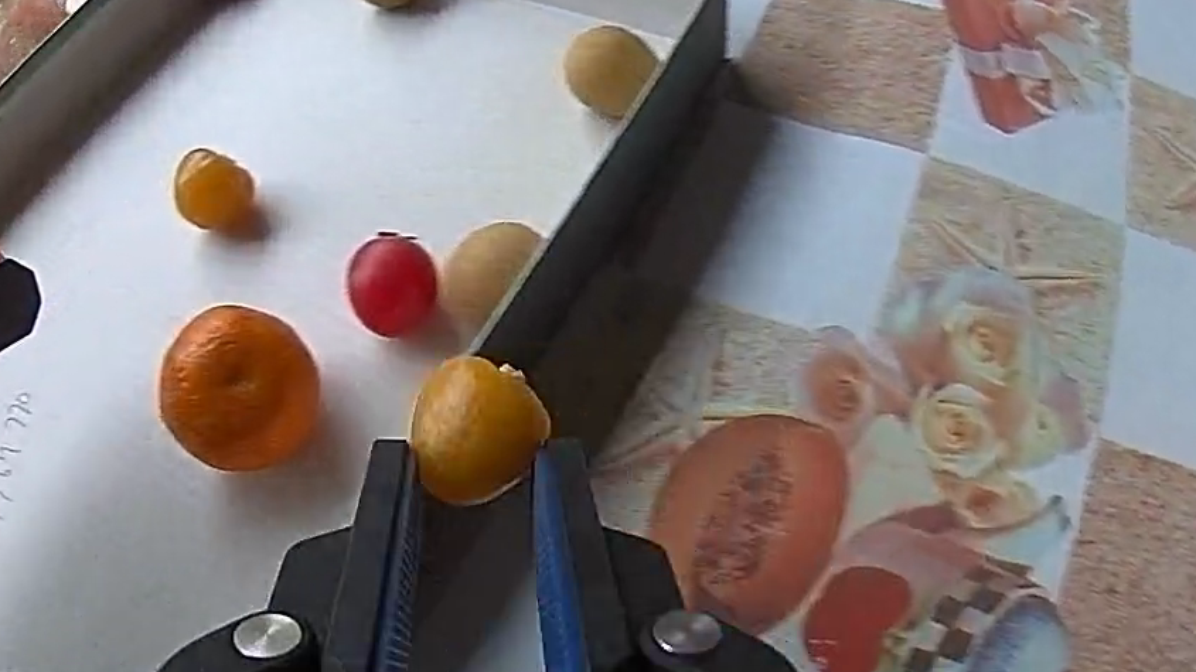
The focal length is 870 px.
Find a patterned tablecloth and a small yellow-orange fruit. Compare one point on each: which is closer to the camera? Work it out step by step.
Patterned tablecloth: pixel (1130, 163), depth: about 20.2 cm
Small yellow-orange fruit: pixel (479, 427), depth: about 11.7 cm
Compare the depths: 11.7 < 20.2
Answer: small yellow-orange fruit
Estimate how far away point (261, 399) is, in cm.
18.3
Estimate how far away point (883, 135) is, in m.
0.228
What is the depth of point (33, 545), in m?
0.202
